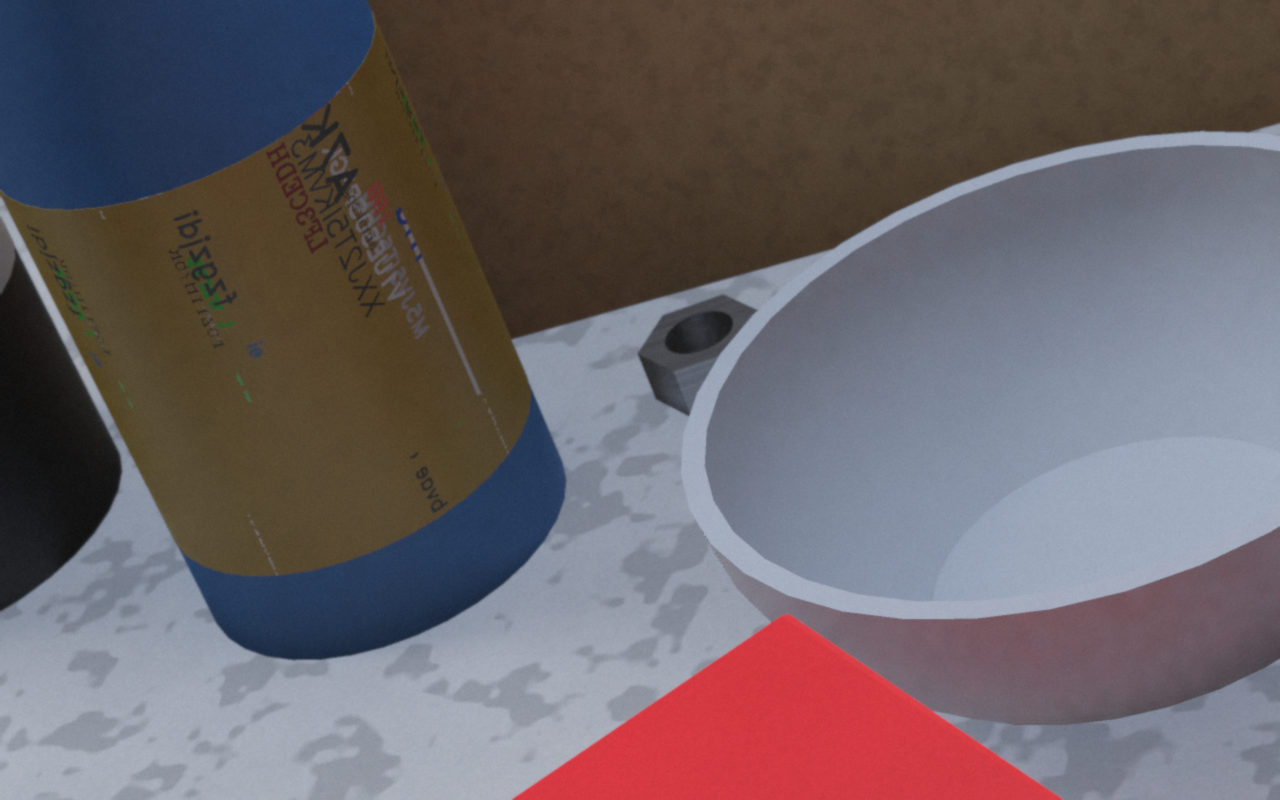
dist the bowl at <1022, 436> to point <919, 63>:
7.5 cm.
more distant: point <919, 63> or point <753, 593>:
Point <919, 63>.
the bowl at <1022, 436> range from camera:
45.7 cm.
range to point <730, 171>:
51.9 cm.
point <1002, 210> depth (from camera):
45.7 cm.
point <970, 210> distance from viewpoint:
45.6 cm.
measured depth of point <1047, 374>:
45.9 cm.
